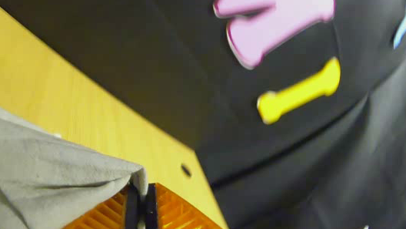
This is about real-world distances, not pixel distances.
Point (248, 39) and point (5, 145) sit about 445 millimetres from each other.
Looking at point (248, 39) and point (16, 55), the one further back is point (248, 39).
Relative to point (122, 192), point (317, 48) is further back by 404 millimetres.
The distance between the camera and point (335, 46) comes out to 541 millimetres.
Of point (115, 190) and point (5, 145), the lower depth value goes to point (5, 145).
